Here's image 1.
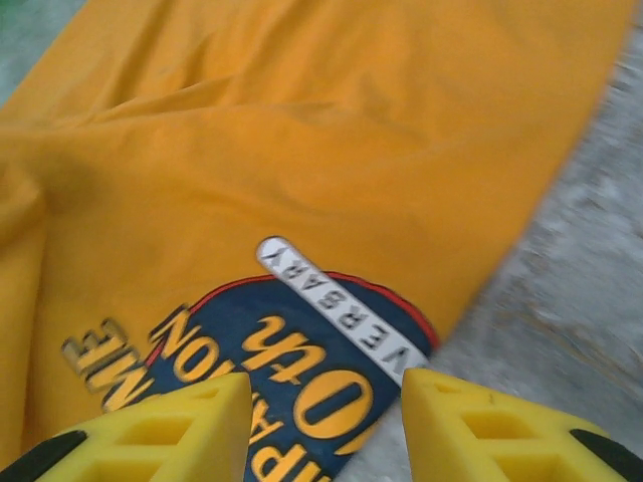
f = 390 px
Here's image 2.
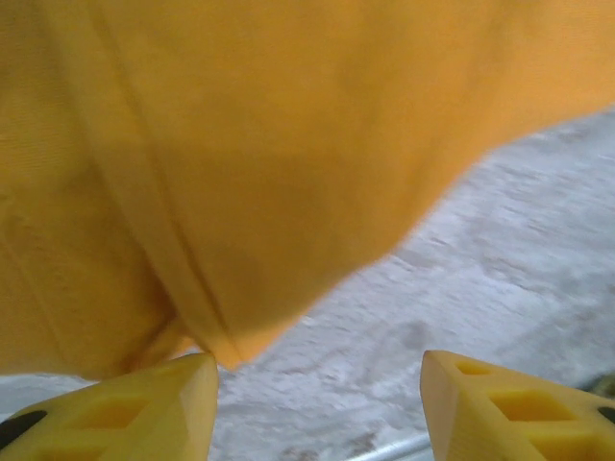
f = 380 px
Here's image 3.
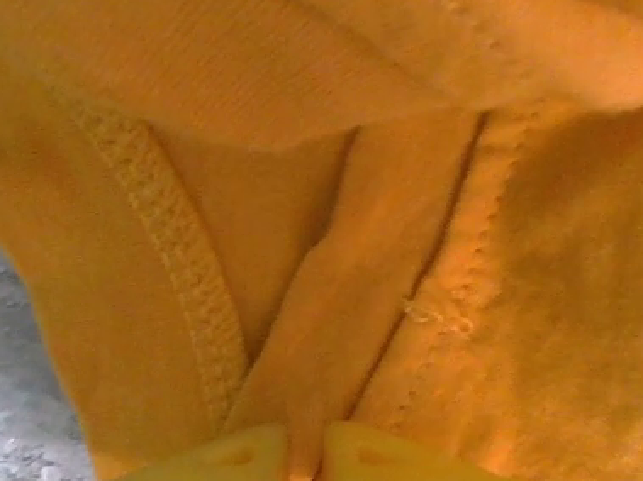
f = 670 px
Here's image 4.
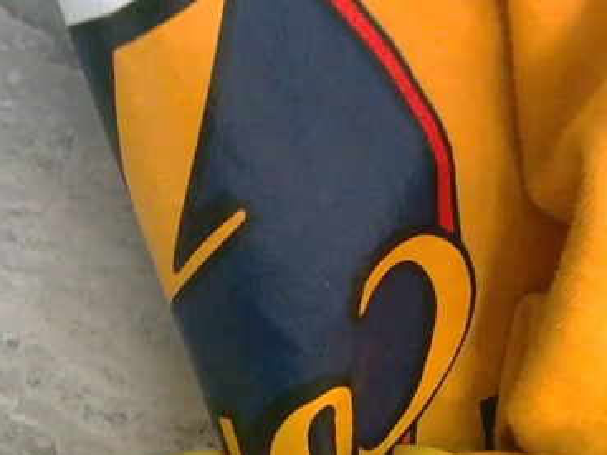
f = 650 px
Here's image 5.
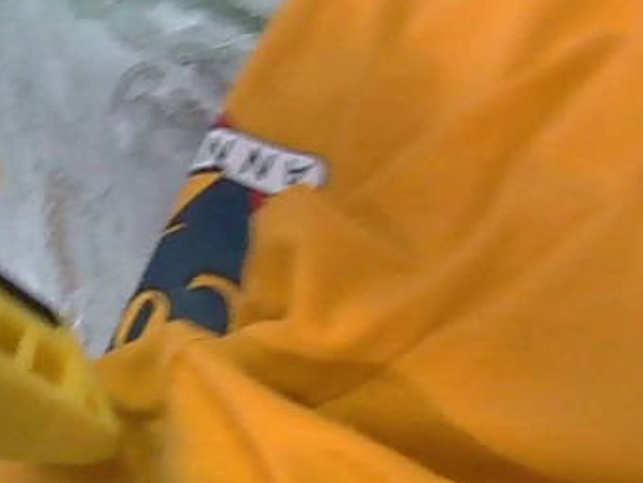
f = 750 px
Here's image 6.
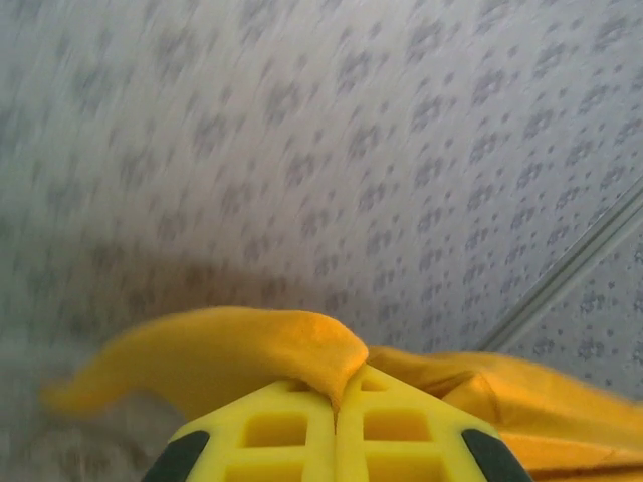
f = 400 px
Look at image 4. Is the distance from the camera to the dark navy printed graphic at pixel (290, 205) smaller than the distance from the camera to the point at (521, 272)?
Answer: Yes
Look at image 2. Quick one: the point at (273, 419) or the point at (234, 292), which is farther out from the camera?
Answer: point at (273, 419)
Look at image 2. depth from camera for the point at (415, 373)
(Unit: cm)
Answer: 17.9
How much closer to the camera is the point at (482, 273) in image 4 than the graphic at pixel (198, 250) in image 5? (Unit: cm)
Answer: 16.7
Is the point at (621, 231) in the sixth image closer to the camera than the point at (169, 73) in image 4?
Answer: No
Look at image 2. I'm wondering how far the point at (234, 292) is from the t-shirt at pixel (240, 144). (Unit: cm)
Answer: 3.5
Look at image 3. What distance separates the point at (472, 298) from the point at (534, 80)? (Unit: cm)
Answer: 3.1
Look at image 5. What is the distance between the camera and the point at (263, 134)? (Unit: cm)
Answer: 28.2
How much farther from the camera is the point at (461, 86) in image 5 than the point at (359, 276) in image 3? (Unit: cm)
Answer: 15.9
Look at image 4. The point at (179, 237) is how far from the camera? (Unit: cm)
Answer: 6.8
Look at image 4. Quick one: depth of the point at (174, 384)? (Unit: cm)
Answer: 9.5
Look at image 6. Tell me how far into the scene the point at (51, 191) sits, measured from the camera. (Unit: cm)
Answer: 41.9
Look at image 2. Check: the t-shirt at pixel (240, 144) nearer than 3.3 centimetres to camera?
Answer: No
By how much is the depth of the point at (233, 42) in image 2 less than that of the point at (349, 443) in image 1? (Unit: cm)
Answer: 10.6
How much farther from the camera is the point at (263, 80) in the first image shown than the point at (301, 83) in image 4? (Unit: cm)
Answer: 19.8
